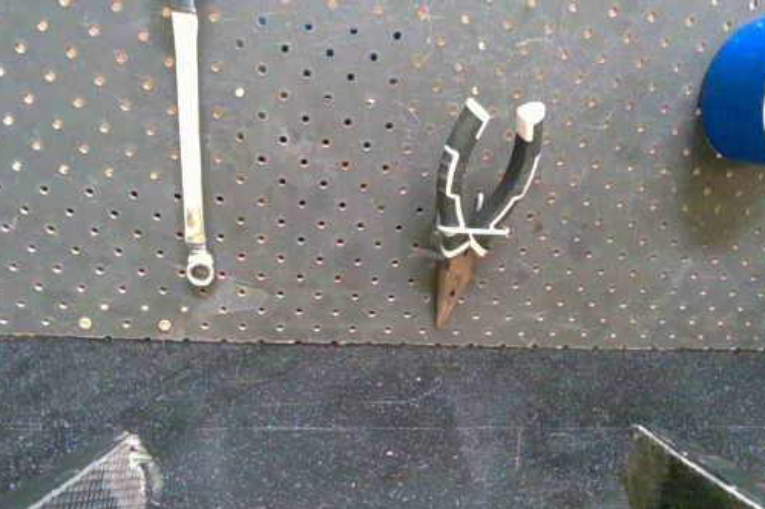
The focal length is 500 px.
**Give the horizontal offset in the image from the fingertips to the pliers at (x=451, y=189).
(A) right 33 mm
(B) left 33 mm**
(A) right 33 mm

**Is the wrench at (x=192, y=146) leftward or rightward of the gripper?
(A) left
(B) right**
(A) left

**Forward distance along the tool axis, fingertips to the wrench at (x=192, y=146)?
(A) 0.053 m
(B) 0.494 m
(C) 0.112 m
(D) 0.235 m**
(D) 0.235 m

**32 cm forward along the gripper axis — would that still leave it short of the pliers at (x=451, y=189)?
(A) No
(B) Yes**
(A) No

